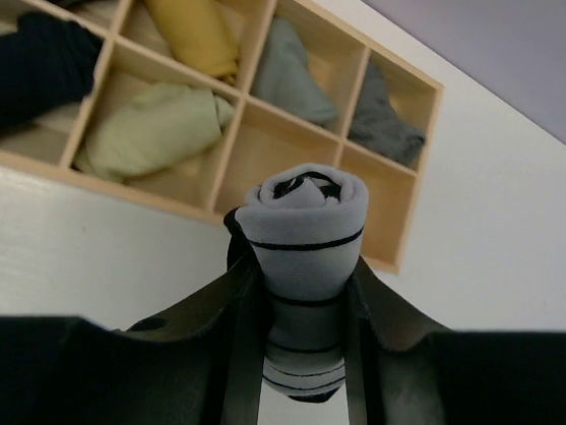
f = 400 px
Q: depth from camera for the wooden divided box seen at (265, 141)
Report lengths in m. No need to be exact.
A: 0.30 m.
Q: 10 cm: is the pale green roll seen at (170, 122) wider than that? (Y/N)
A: N.
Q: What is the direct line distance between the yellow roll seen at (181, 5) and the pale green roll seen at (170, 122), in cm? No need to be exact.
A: 8 cm.
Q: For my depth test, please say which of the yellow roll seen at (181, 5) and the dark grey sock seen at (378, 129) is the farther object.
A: The dark grey sock.
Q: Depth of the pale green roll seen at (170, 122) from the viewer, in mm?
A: 234 mm.
